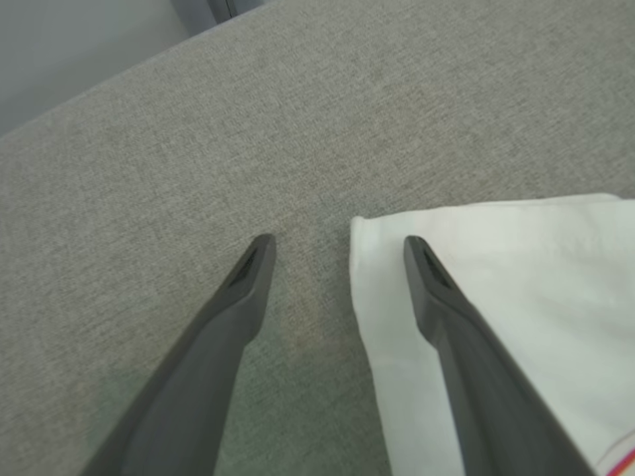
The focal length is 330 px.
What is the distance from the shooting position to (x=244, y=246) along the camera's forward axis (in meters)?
0.117

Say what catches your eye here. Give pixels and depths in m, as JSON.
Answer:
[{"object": "white sleeve", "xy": [535, 283], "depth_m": 0.111}]

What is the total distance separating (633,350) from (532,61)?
0.393 feet

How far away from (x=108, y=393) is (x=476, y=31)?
0.204 metres

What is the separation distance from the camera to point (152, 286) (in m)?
0.115

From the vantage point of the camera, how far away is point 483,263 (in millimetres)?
114

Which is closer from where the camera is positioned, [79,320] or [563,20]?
[79,320]

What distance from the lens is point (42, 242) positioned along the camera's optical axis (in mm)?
121

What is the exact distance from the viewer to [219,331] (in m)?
0.075

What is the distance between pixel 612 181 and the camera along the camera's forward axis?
0.120 metres

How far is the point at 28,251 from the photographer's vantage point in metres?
0.120

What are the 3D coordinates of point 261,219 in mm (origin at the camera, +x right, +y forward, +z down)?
(-20, 119, -7)

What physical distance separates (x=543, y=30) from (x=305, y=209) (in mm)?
138

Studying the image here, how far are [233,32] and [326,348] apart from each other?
0.142 meters

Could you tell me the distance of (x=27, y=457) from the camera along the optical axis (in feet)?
0.344

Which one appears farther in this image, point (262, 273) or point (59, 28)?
point (59, 28)

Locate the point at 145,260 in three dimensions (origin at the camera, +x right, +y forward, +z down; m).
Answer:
(-0.061, 0.118, 0.008)
